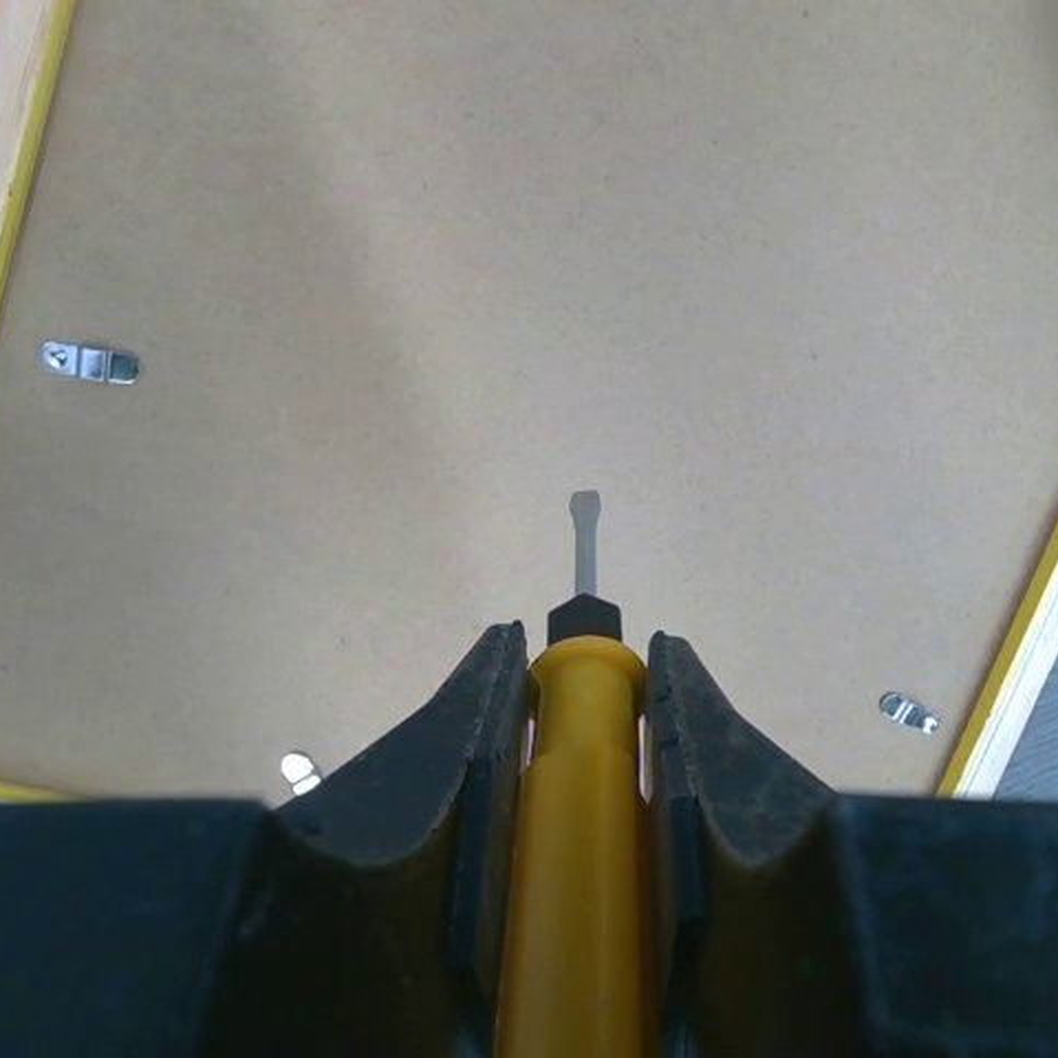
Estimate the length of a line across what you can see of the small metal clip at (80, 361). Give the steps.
Real size ≈ 2.4 cm
Opposite edges: (43, 356), (139, 371)
Apparent size = √((139 - 43)² + (371 - 356)²) = 97 px
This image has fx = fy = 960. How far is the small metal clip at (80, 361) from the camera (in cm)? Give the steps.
Distance from the camera = focal length · real size / apparent size = 960 · 2.4 / 97 = 23.8 cm
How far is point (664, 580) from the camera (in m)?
0.29
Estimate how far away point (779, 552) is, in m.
0.29
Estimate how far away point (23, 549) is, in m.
0.26
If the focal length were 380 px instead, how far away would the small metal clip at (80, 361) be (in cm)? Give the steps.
Distance from the camera = focal length · real size / apparent size = 380 · 2.4 / 97 = 9.4 cm
